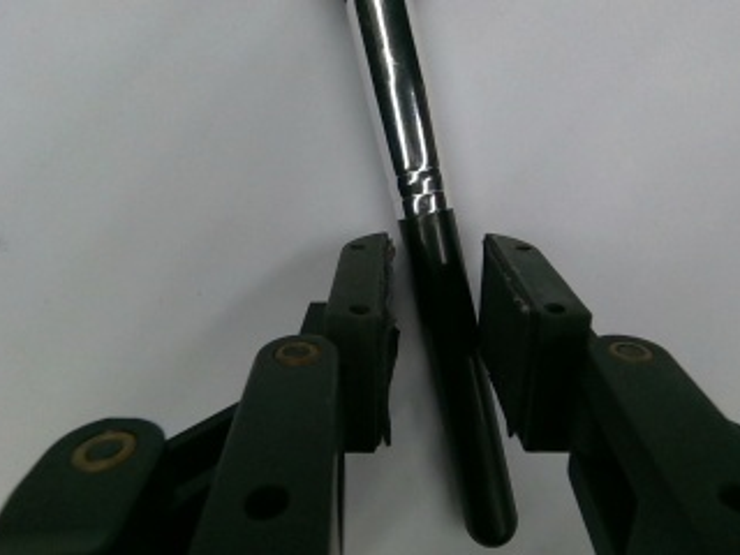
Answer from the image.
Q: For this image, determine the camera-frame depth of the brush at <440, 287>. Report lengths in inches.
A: Roughly 3.7 inches.
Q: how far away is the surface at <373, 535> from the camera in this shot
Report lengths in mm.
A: 117 millimeters or so.
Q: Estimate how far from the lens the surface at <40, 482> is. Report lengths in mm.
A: 54 millimeters.
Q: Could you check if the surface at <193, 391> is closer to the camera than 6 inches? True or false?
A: true
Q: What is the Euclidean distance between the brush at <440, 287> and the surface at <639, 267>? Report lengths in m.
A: Roughly 0.053 meters.
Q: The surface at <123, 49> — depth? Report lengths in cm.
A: I'd estimate 11.2 centimeters.
